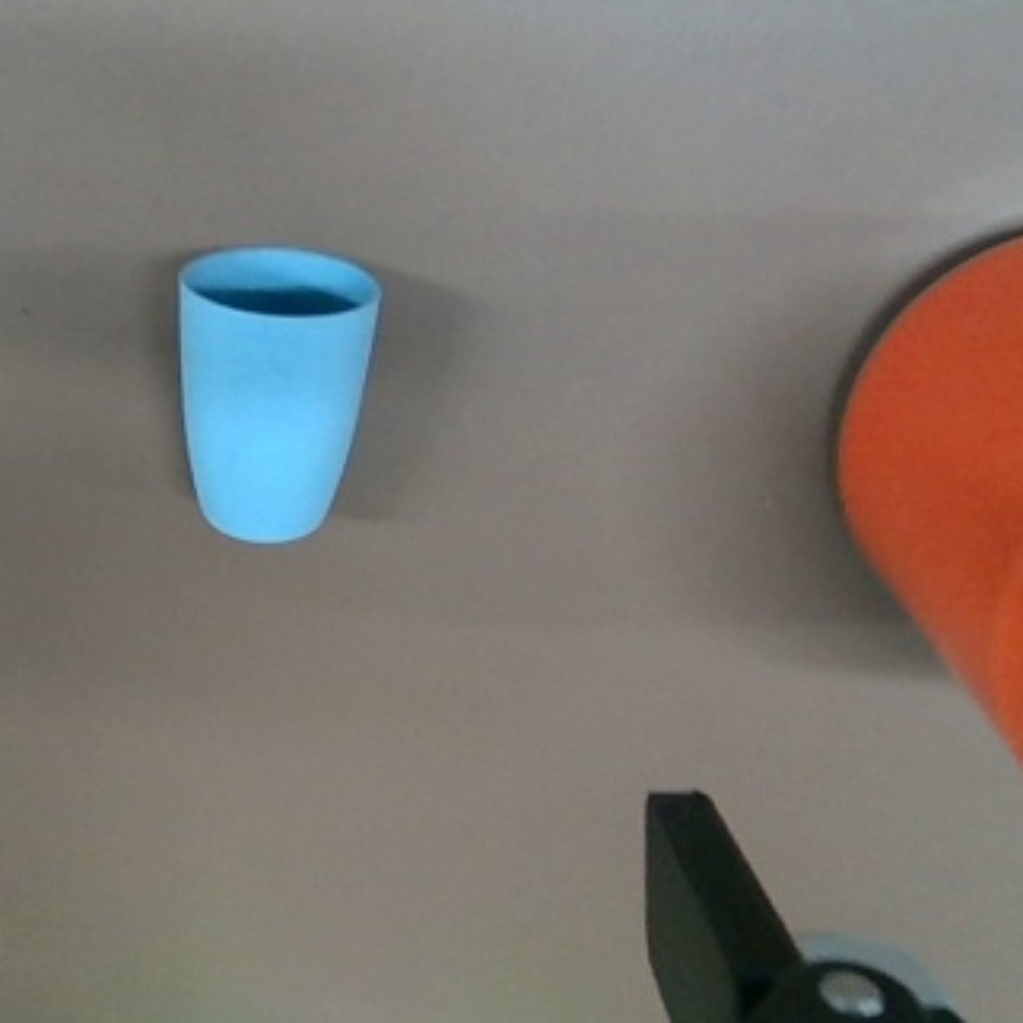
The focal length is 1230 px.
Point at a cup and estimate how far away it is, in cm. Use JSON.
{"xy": [277, 322], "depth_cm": 45.7}
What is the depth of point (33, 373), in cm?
53.8
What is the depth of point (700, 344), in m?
0.512
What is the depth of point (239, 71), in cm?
48.8
